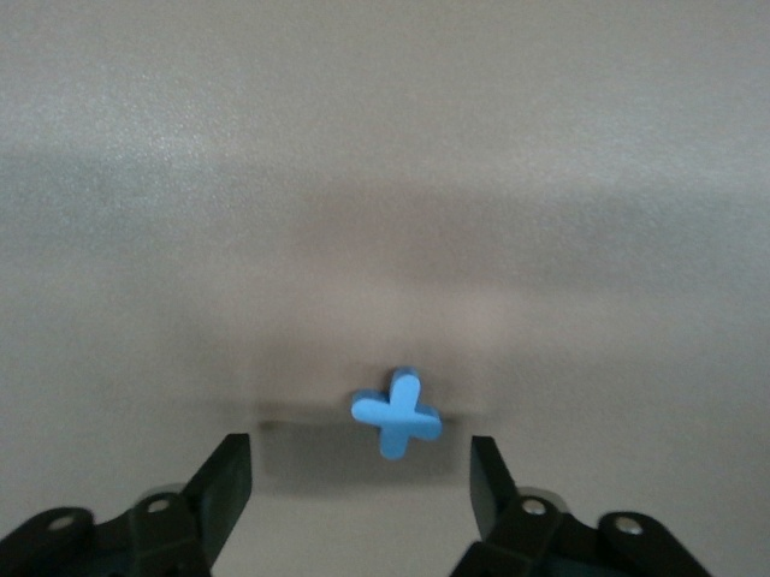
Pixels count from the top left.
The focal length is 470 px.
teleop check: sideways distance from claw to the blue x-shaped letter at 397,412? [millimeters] 13 millimeters right
